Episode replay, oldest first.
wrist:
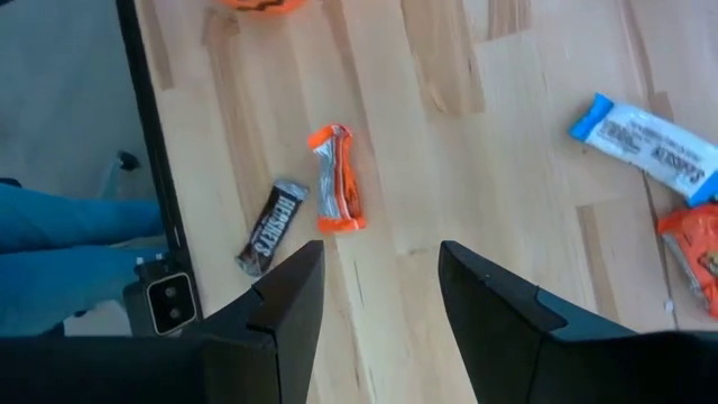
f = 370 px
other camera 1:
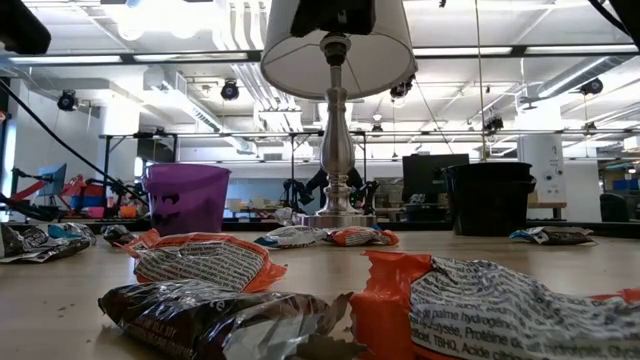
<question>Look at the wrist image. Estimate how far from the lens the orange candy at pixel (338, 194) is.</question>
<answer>~273 mm</answer>
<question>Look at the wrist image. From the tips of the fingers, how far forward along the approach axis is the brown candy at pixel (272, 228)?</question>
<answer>~174 mm</answer>
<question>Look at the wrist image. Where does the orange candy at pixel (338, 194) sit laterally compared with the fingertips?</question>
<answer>25 mm to the left</answer>
